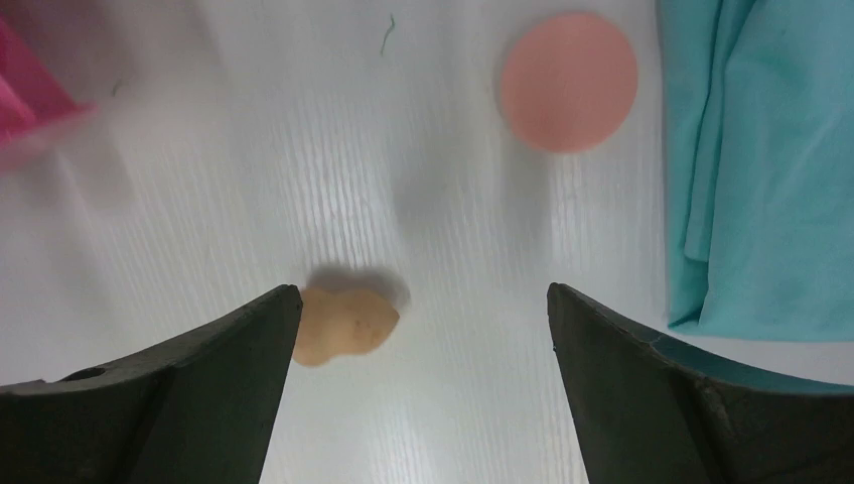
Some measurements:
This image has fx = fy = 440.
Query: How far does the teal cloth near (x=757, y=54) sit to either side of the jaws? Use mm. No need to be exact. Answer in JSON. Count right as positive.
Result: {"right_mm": 126}
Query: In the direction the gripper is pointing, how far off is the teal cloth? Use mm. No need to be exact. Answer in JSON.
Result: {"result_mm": 75}
